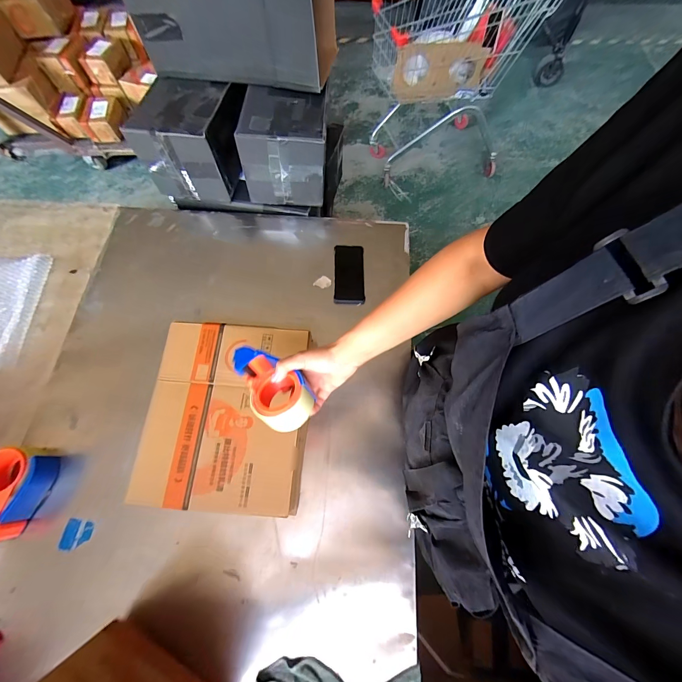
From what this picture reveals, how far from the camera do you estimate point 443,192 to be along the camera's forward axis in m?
2.160

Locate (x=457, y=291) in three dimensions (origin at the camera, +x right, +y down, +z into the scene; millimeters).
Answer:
(156, -65, 427)

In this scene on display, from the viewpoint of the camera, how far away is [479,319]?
0.881 feet

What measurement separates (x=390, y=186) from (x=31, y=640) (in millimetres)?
2371

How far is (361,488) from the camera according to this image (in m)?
0.647

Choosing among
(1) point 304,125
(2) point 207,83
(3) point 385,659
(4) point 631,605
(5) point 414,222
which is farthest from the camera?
(5) point 414,222

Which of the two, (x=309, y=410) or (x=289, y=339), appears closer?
(x=309, y=410)

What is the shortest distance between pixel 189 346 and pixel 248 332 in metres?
0.128

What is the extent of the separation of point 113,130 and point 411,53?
6.299ft

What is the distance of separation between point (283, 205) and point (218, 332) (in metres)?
0.434

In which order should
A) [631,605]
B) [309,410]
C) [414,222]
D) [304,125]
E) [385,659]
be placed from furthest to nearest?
[414,222] > [304,125] > [385,659] > [309,410] > [631,605]

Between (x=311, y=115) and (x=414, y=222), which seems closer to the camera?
(x=311, y=115)

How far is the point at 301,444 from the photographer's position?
0.638 meters

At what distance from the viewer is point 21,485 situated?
1.972ft

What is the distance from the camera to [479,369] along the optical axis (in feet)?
0.836

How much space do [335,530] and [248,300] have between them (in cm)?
59.0

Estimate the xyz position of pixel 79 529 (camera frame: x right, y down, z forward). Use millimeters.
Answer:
(-501, 361, 613)

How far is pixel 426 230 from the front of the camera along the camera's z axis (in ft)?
6.516

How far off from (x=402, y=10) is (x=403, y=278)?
2176mm

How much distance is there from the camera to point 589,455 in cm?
19.9

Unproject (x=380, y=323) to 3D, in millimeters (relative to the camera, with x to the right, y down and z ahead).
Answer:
(56, -25, 458)

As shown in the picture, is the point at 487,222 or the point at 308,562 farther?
the point at 487,222

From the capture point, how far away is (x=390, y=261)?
811 mm
